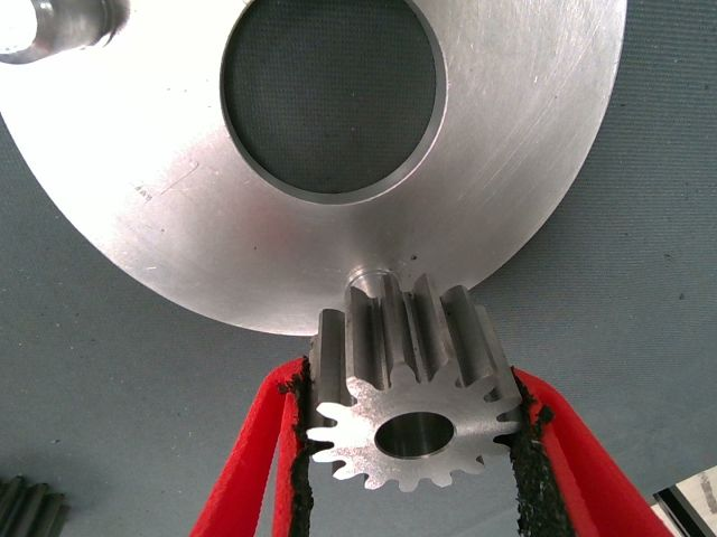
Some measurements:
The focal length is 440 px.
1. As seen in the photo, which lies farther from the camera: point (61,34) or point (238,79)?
point (238,79)
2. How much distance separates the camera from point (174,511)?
roughly 175 millimetres
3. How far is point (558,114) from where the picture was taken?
roughly 105 millimetres
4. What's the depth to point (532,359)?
roughly 165 millimetres
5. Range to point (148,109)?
roughly 88 millimetres
